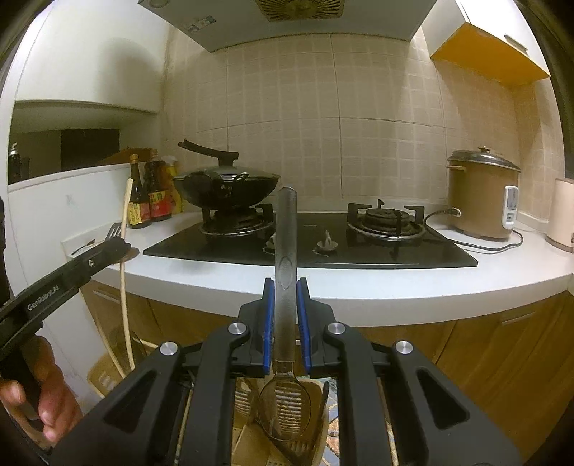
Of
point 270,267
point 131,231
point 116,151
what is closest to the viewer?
point 270,267

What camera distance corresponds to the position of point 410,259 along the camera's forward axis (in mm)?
365

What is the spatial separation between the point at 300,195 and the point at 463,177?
59.6 centimetres

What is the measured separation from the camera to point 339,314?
0.29m

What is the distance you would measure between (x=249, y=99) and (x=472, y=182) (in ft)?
2.78

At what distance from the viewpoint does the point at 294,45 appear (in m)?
0.66

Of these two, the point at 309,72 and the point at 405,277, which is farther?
the point at 309,72

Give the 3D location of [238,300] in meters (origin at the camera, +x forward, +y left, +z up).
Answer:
(0.311, 0.070, -0.099)

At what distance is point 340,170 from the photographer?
79.8cm

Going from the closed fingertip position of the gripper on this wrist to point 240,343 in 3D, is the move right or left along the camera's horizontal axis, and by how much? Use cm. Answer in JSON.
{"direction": "left", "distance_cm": 1.8}

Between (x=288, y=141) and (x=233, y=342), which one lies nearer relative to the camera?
(x=233, y=342)

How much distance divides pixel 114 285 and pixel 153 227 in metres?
0.35

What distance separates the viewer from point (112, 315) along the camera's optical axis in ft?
1.48

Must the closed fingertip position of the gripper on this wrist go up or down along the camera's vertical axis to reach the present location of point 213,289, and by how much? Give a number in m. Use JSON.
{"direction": "down", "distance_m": 0.048}

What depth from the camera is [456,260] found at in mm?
339

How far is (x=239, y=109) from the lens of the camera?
0.79 m

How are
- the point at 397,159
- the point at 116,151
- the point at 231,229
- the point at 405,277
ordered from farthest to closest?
the point at 116,151, the point at 397,159, the point at 231,229, the point at 405,277

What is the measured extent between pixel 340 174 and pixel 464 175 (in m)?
0.46

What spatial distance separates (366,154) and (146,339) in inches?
37.02

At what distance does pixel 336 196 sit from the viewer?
0.83m

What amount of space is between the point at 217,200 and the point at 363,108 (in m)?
0.64

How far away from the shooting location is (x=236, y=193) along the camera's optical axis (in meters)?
0.51

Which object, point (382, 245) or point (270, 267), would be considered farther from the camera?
point (382, 245)

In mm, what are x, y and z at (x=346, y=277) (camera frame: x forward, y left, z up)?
(333, -95, -69)

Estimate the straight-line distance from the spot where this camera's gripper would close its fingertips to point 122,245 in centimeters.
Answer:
14.0

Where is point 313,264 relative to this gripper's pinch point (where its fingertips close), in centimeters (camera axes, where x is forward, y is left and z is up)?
(24.5, -4.5, -1.6)

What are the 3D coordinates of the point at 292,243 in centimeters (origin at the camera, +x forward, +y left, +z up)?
(11.5, -0.4, -0.5)
